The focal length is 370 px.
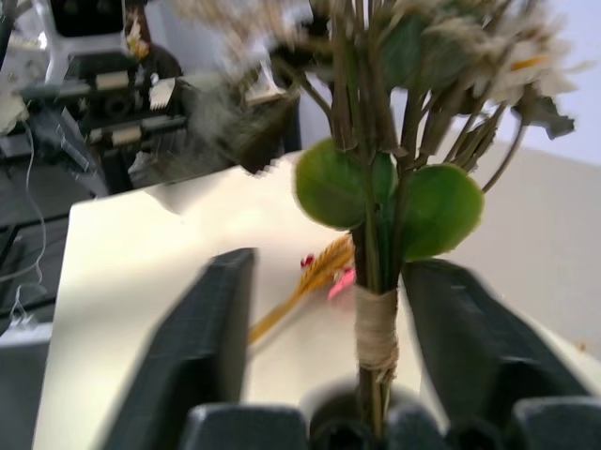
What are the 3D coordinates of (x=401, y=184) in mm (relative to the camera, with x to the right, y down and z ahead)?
(27, -10, 93)

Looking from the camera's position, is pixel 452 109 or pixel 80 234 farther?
pixel 80 234

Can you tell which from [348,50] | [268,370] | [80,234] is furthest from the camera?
[80,234]

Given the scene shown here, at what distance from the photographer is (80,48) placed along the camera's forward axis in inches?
7.98

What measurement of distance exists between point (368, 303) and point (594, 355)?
0.299 meters

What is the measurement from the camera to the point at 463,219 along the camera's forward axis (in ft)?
0.303

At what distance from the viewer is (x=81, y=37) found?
0.201 meters

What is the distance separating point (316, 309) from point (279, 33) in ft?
0.973

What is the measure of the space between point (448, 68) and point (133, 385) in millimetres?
96

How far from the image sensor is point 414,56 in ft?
0.289

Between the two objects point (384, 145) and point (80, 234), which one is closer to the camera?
point (384, 145)

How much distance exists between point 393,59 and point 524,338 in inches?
2.63

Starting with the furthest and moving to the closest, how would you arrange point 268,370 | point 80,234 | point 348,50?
point 80,234 > point 268,370 > point 348,50

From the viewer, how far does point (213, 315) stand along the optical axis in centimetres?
6.6

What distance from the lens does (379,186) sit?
9.4 cm

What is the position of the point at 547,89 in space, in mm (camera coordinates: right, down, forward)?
(67, -36, 98)

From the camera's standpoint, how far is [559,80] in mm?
97

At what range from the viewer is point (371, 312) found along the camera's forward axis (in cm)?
10.5

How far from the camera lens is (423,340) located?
91 mm

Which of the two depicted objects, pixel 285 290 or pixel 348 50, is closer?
pixel 348 50

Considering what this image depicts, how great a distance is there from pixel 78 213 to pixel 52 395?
40.2 centimetres

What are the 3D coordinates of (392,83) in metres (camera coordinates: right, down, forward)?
(0.024, -0.035, 0.092)

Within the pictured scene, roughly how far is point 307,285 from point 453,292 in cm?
29.5
